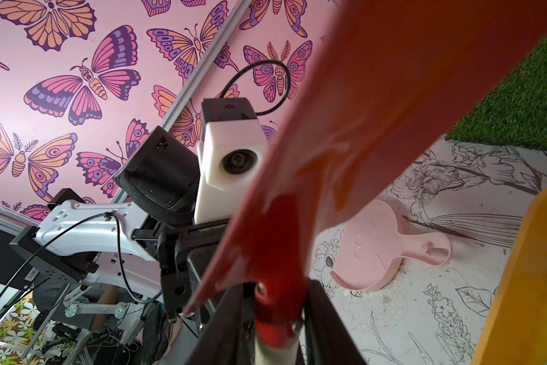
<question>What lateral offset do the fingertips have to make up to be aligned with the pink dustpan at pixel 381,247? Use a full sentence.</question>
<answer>The lateral move that lines the hand up with the pink dustpan at pixel 381,247 is 16.9 centimetres right.</answer>
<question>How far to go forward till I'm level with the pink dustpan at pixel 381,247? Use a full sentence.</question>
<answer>The approach-axis offset between the TCP and the pink dustpan at pixel 381,247 is 22.1 centimetres.</answer>
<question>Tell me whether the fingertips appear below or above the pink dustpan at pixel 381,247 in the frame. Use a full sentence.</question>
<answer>The fingertips appear below the pink dustpan at pixel 381,247 in the frame.</answer>
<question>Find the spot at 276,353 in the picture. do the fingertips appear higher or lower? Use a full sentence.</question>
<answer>In the picture, the fingertips appear higher than the spot at 276,353.</answer>
